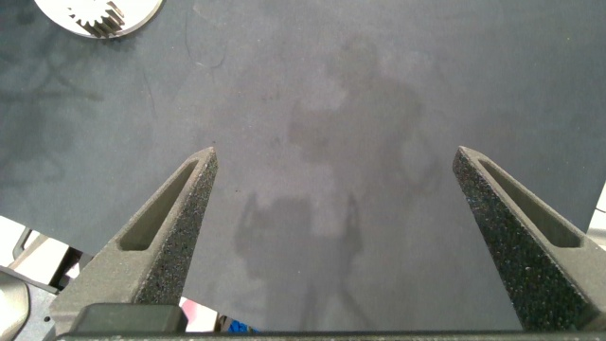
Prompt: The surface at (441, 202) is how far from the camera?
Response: The depth of the surface at (441, 202) is 0.339 meters.

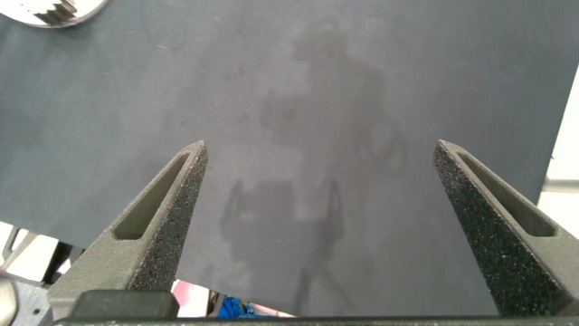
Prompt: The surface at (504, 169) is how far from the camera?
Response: The depth of the surface at (504, 169) is 0.347 meters.

